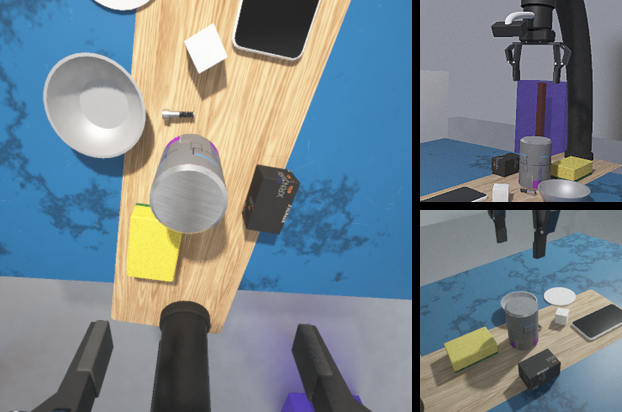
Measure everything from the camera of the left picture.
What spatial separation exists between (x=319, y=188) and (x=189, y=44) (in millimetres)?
241

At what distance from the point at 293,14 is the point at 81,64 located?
21.5 cm

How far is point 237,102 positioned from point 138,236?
0.678 ft

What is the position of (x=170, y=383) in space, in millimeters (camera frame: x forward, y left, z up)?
(355, 46, -230)

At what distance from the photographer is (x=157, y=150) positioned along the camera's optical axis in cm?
34.0

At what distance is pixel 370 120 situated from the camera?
33.2cm

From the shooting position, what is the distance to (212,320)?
50.1 centimetres

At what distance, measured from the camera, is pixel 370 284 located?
0.466 metres

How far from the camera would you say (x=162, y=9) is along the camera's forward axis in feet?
0.886

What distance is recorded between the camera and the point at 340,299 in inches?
63.66

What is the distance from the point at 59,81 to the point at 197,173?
0.179 m

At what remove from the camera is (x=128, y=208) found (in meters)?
0.380

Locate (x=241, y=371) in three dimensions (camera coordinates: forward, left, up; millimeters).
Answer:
(1958, -249, -1172)

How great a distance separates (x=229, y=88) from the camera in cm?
30.8

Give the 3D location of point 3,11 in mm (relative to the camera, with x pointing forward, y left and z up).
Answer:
(265, 203, 194)

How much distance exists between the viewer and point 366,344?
6.018ft

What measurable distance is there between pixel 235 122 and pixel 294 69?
82 millimetres
